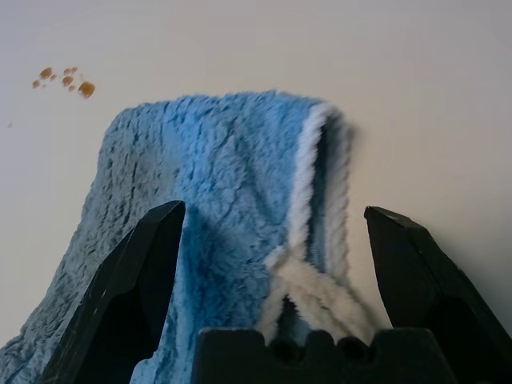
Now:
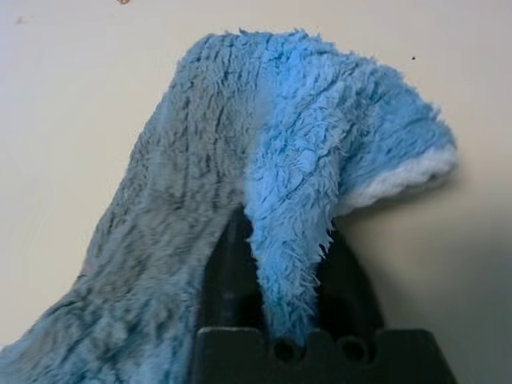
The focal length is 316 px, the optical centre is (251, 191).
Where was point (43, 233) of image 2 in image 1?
[34, 282]
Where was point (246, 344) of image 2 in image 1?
on the gripper
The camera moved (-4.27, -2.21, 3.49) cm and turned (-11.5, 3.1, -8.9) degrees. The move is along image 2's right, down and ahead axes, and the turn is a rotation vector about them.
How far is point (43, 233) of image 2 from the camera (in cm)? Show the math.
Same point in image 1: (34, 282)
Lens distortion: small
Without the rotation = (34, 282) rotated by (11.5, -3.1, 8.9) degrees = (7, 183)
Parallax in y = 183 - 233 = -50 px
Pixels from centre = 183 - 191 = -8 px
Depth = (focal length · move down - pixels from centre · move ahead) / parallax = (316 · (-2.21) - (-8) · 3.49) / (-50) = (-698.36 - (-27.92)) / (-50) = -670.44 / (-50) = 13.4 cm
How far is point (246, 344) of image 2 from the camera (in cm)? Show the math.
Same point in image 1: it moves with the camera, so can't triangulate
Depth ≈ 6.2 cm
